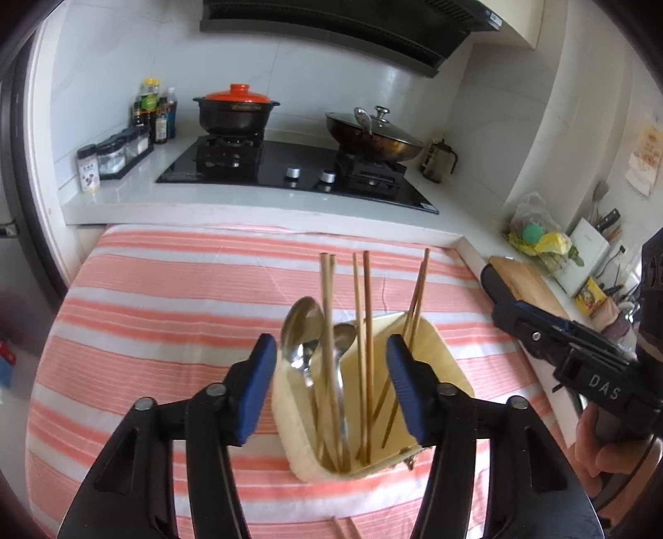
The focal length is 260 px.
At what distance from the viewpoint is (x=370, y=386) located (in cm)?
22.9

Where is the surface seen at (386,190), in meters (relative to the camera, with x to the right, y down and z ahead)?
(0.164, -0.240, 0.697)

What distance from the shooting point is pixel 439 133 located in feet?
3.179

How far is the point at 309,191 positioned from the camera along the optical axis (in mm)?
573

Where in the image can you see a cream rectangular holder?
[435,360]

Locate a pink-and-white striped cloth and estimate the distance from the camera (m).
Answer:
[165, 290], 0.337 m

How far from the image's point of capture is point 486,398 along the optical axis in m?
0.324

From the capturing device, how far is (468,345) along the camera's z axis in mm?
403

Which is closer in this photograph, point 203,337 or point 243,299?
point 203,337

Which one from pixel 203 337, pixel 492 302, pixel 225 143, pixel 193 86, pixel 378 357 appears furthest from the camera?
pixel 193 86

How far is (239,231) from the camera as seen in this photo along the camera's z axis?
1.590ft

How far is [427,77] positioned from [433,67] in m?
0.111

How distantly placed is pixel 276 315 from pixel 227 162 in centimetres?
46.8

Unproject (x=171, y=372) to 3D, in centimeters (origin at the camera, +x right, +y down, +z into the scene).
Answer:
(-19.2, 11.9, 25.3)

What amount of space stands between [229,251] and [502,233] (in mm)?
878

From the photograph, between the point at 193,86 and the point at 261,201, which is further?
the point at 193,86

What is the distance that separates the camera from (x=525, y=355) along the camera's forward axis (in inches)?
16.34

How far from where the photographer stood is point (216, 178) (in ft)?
1.728

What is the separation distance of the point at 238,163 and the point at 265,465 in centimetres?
66.3
